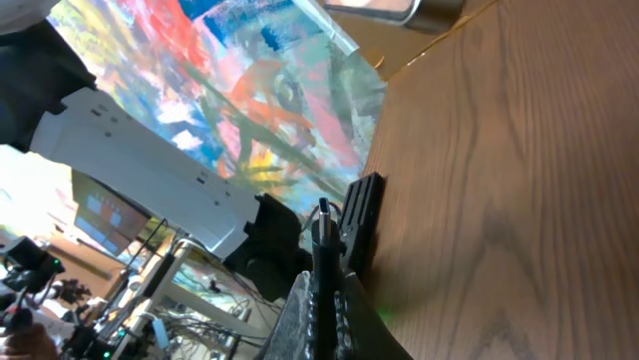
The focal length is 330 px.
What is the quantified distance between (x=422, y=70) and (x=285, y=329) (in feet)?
2.240

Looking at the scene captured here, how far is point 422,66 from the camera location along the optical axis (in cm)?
67.1

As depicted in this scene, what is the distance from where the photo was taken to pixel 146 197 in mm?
287

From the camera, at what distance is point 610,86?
1.002ft

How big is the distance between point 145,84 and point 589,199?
47.91 inches

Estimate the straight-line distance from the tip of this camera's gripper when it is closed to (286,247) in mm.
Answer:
247

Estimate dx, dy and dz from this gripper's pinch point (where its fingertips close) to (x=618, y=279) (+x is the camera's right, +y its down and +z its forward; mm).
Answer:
(202, 33, 120)

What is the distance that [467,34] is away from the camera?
60.2 cm

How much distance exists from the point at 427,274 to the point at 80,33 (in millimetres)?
1249

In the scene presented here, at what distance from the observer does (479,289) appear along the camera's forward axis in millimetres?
286

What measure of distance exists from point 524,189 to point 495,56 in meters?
0.272

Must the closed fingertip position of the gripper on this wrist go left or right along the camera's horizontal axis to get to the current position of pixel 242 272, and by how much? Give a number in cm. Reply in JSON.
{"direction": "left", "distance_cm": 7.5}

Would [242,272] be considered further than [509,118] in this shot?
No

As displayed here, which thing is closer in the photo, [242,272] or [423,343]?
[423,343]

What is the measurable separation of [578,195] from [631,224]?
0.145ft

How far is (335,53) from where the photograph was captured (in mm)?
801

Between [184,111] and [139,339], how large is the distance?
85.8 cm

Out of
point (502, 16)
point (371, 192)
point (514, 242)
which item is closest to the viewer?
point (514, 242)

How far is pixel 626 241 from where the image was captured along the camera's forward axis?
22.4 centimetres

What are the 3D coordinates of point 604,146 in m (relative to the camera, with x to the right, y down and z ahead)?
(0.247, -0.027, 0.275)

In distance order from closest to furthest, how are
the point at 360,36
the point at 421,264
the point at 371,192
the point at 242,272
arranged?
1. the point at 242,272
2. the point at 421,264
3. the point at 371,192
4. the point at 360,36

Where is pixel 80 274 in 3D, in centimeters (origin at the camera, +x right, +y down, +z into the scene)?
(-233.4, 95.1, 317.0)

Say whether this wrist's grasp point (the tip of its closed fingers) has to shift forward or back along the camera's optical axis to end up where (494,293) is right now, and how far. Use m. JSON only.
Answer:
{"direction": "forward", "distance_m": 0.178}

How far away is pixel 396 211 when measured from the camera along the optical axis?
17.55 inches

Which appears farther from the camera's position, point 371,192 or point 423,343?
point 371,192

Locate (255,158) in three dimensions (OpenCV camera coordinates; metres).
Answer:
(-0.230, -0.074, 1.218)

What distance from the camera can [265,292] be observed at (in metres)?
0.342
